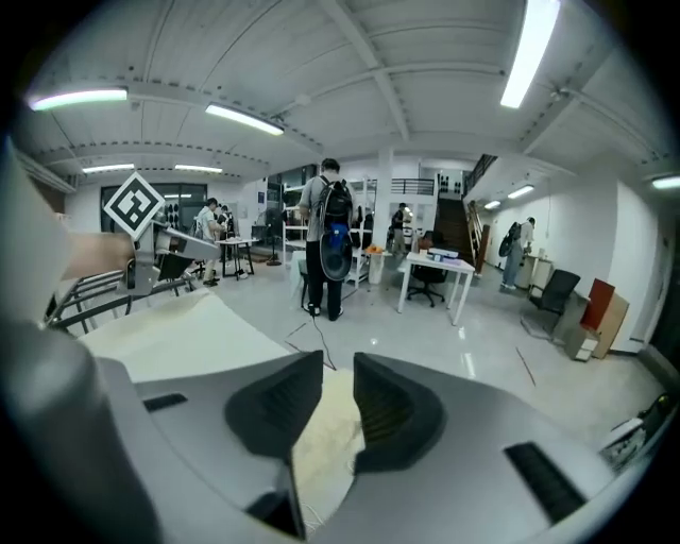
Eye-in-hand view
The spot at pixel (354, 305) has a depth from the camera of 7.3 ft.
The Euclidean distance from the spot at pixel (445, 322) to the spot at pixel (415, 137) measures 10.0 ft.
The Euclidean distance from the spot at pixel (270, 322) to the spot at pixel (455, 354) measures 6.5 ft.
From the viewpoint of this photo, the spot at pixel (455, 354) is 4.2 ft away.
From where the picture was taken, the spot at pixel (427, 325) is about 5.8 ft away.
From the viewpoint of this photo, the spot at pixel (428, 261) is 5.7 ft away.
The camera is separated from the spot at pixel (445, 322) by 6.0 ft.
The spot at pixel (354, 305) and the spot at pixel (427, 325) sit about 3.3 ft from each other.
